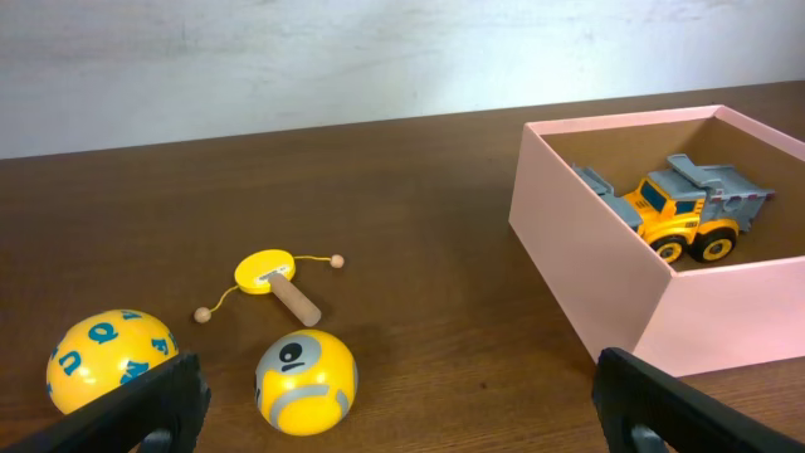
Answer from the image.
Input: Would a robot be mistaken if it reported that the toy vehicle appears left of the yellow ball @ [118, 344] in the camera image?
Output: yes
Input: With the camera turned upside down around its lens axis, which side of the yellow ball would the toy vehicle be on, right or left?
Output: left
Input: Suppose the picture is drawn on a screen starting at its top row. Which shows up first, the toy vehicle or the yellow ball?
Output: the toy vehicle
